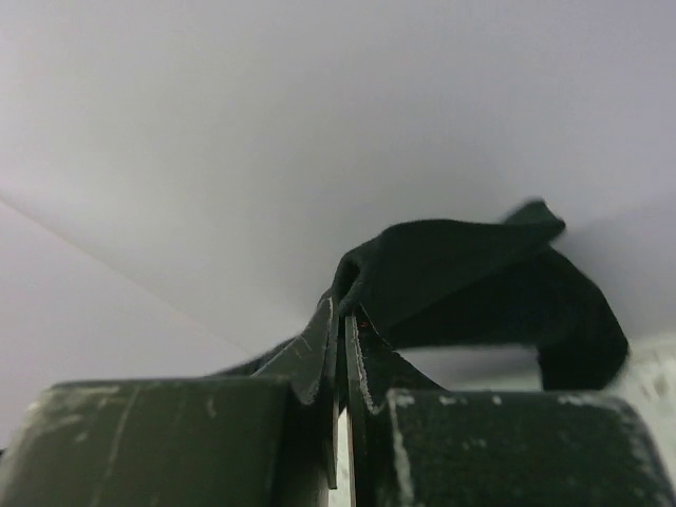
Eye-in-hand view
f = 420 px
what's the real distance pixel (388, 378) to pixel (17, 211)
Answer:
roughly 99.5 centimetres
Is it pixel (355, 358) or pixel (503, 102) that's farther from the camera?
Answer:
pixel (503, 102)
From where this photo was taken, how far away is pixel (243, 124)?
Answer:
roughly 48.1 centimetres
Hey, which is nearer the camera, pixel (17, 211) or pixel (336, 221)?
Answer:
pixel (336, 221)
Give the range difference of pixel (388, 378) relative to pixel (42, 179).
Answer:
roughly -61.8 centimetres
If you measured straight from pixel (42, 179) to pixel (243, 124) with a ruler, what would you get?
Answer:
roughly 45.3 centimetres
